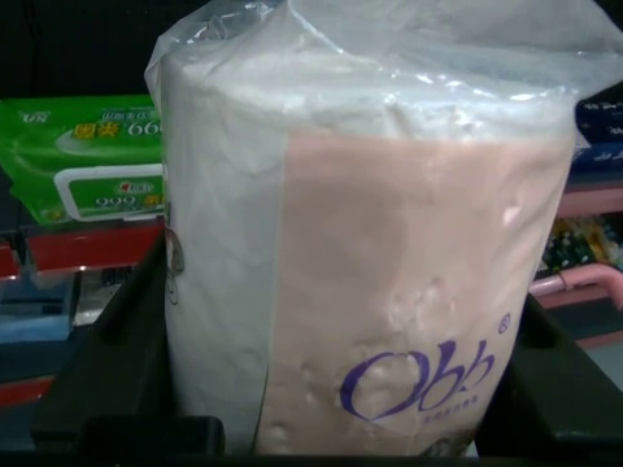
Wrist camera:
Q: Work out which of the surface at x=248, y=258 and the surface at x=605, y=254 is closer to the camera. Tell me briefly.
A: It's the surface at x=248, y=258.
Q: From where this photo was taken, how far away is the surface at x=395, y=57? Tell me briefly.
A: The depth is 6.3 centimetres.
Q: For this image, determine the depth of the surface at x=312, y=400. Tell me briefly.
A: Roughly 7.6 centimetres from the viewpoint.
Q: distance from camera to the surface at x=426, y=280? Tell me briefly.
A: Roughly 6.8 centimetres from the viewpoint.
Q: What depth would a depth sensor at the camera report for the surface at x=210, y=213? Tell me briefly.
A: Depth: 6.7 centimetres.
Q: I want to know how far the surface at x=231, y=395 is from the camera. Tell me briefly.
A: 7.9 centimetres or so.
